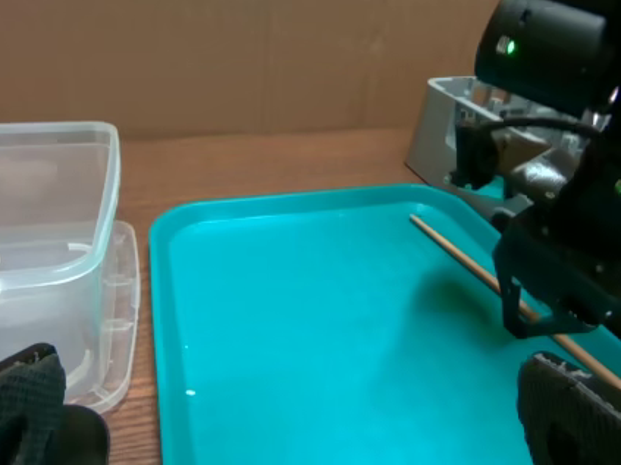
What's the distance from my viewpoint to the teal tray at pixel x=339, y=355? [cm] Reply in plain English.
About 31.4 centimeters.
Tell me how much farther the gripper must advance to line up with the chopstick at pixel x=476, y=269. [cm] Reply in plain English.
26.5 centimeters or so.
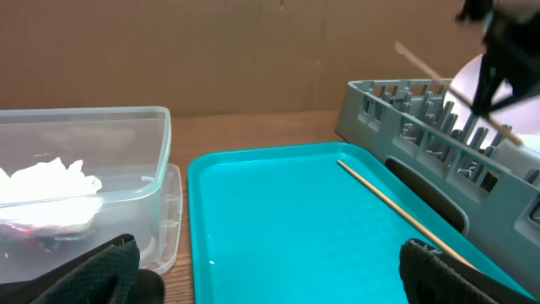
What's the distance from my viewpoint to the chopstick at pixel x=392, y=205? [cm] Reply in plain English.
About 37.5 centimeters.
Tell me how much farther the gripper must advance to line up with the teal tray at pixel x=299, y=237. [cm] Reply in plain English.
17.3 centimeters or so.
